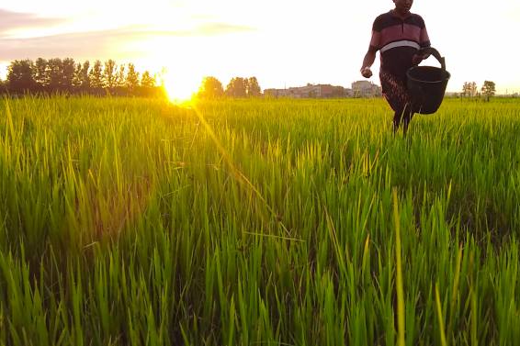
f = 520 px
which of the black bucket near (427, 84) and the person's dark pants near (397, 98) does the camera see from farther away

The person's dark pants.

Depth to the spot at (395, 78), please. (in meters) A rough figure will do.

3.76 m.

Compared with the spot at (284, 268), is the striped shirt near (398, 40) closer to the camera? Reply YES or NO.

NO.

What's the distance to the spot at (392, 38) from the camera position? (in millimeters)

3785 mm.

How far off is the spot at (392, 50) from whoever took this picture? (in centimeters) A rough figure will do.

378 cm.

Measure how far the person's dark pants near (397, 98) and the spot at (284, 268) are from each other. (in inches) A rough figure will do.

93 in.

